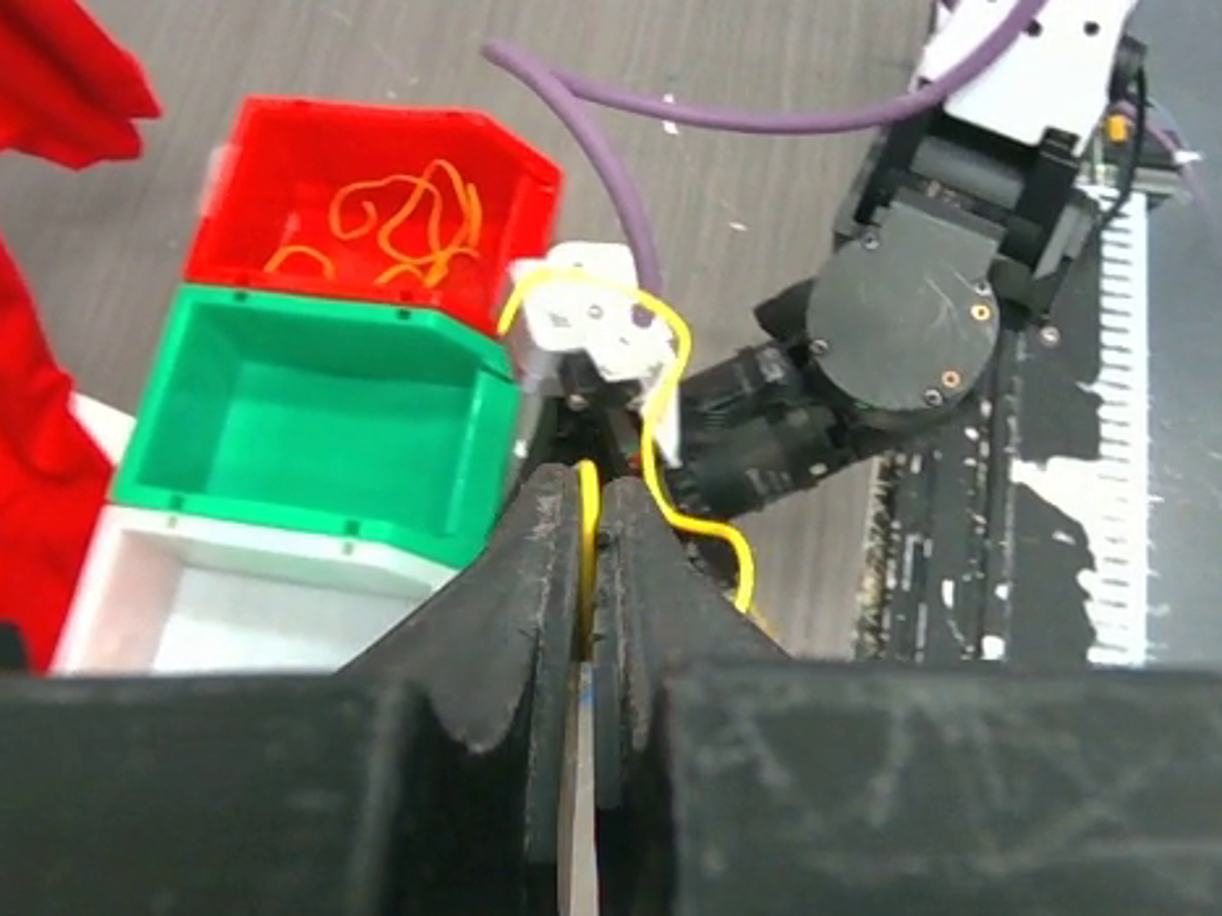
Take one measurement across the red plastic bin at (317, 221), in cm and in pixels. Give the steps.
Real size ≈ 18.5 cm
Edge pixels: (218, 176), (551, 235)
Size in pixels = sqrt((551 - 218)^2 + (235 - 176)^2) = 338 px
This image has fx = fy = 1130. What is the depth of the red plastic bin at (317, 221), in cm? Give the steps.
Distance from the camera = focal length * real size / size in pixels = 1130 * 18.5 / 338 = 61.8 cm
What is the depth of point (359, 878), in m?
0.035
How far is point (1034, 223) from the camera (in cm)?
39.0
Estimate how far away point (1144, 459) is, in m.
0.596
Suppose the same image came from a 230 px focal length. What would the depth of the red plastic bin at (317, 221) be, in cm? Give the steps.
Distance from the camera = focal length * real size / size in pixels = 230 * 18.5 / 338 = 12.6 cm
